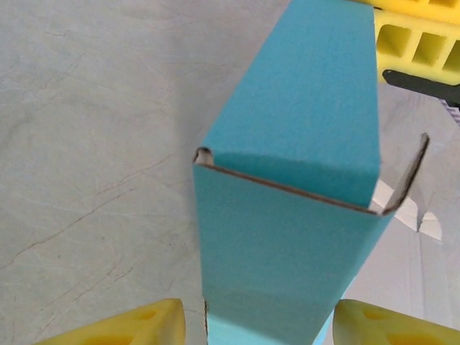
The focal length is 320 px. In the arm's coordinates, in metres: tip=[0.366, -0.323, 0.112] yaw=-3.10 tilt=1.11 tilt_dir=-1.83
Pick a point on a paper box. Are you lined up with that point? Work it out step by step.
Paper box: pixel (287, 165)
Going straight down, the gripper lands at: (258, 317)
Gap right in the picture ≈ -0.025 m (measured parallel to the ground, though from here the point appears right of the landing spot)
Gap up in the picture ≈ 0.011 m
Picture right, in the arm's axes = (cos(yaw), sin(yaw)) = (cos(-3.10), sin(-3.10)) = (-0.999, -0.042)
Picture up, in the arm's axes = (-sin(yaw), cos(yaw)) = (0.042, -0.999)
Move = gap right * picture right + gap up * picture up = -0.025 * (-0.999, -0.042) + 0.011 * (0.042, -0.999) = (0.025, -0.010) m
New position = tip + move = (0.366, -0.323) + (0.025, -0.010) = (0.391, -0.333) m
Length of the move = sqrt(0.025^2 + (-0.010)^2) = 0.027 m
Lined up (within 0.02 m)? 0.027 >= 0.02, so no
